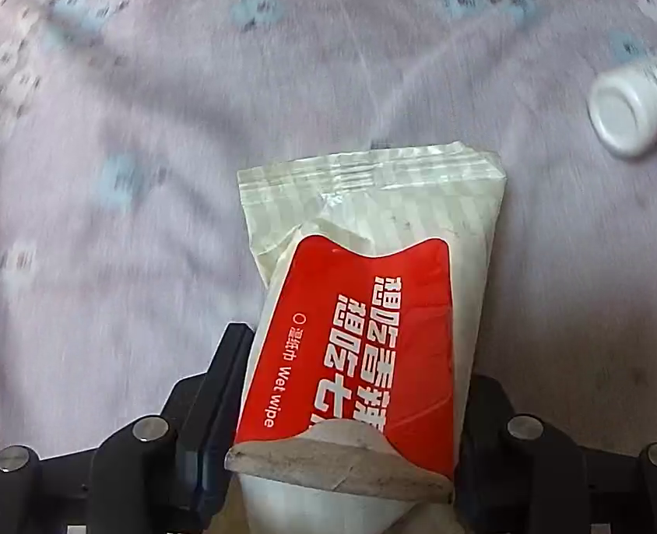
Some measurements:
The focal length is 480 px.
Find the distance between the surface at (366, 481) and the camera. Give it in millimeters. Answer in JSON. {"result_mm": 70}
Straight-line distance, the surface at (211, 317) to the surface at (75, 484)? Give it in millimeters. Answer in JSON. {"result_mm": 67}
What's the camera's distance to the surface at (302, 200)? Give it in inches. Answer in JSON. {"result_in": 4.7}
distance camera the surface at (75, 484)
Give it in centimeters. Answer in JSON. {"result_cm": 6.7}
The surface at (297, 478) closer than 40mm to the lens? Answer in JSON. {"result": false}
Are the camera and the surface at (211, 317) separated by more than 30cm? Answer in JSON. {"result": false}
